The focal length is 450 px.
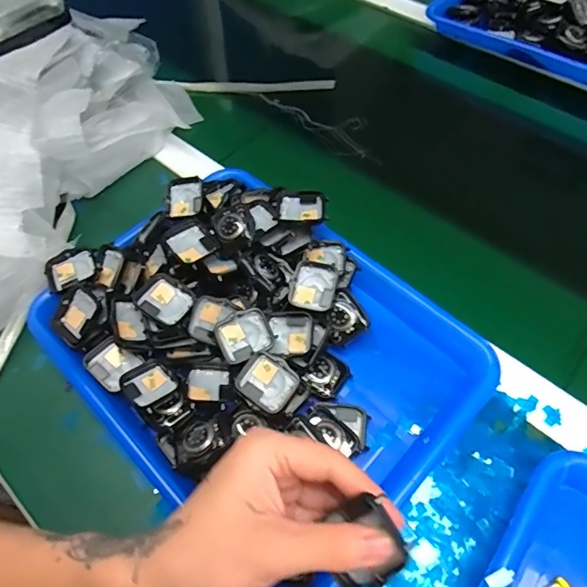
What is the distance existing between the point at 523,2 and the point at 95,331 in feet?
2.123

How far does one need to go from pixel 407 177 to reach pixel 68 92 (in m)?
0.745

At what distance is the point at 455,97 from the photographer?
0.889 meters

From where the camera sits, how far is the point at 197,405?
344 mm

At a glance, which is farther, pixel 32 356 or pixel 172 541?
pixel 32 356

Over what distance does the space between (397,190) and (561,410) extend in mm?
745

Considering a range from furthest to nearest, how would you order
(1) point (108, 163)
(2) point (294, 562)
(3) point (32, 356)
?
(1) point (108, 163)
(3) point (32, 356)
(2) point (294, 562)

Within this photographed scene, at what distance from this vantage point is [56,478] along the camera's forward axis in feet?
1.268

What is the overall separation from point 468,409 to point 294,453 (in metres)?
0.162

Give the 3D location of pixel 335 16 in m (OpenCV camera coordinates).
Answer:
(0.078, -0.508, 0.833)

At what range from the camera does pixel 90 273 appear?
394 mm

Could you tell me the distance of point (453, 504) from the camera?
0.323m

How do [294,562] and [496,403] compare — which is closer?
[294,562]

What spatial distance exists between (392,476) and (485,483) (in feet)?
0.225

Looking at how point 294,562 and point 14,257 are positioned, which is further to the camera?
point 14,257

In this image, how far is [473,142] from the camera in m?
0.950

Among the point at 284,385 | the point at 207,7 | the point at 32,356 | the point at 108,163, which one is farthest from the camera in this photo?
the point at 207,7

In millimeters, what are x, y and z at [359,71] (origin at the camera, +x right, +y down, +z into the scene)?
(123, -416, 849)

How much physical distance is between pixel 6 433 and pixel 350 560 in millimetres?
314

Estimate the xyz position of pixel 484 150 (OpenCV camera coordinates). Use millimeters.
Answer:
(404, -303, 958)

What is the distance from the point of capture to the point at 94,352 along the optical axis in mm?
370

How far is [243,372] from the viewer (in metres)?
0.352

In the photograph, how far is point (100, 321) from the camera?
0.379 meters
